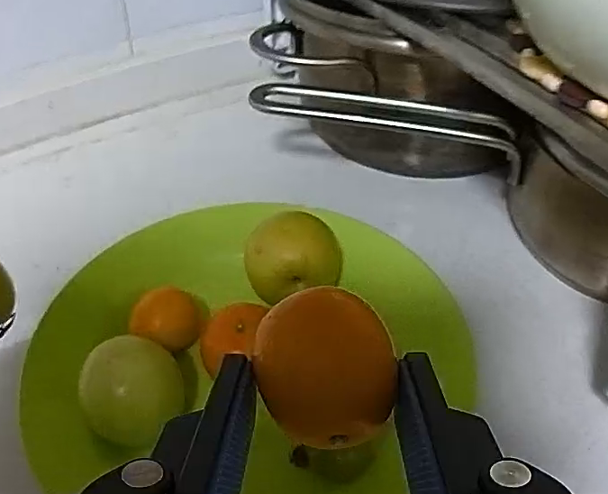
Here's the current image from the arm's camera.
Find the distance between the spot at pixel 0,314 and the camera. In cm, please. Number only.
13.5
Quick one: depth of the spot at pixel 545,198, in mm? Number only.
294
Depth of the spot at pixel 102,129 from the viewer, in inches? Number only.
17.8
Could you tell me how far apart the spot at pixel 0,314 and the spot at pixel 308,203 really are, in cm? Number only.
25.7
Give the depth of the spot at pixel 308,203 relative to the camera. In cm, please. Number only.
37.2
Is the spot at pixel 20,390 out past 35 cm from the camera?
no
